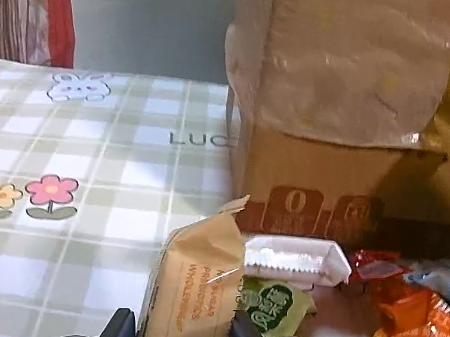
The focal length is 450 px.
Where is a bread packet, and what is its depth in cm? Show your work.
Location: (192, 294)
Edges: (142, 309), (228, 331)
Size in pixels = sqrt((228 - 142)^2 + (331 - 309)^2) = 89 px
Physical size ≈ 2.6 cm
Distance = focal length * physical size / size in pixels = 450 * 2.6 / 89 = 13.1 cm
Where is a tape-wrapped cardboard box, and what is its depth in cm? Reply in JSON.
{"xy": [401, 59], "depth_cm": 20.4}
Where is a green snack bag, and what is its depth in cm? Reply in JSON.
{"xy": [275, 307], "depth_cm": 23.7}
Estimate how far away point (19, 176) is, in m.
0.340
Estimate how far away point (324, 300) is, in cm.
26.5
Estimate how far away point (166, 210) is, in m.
0.322
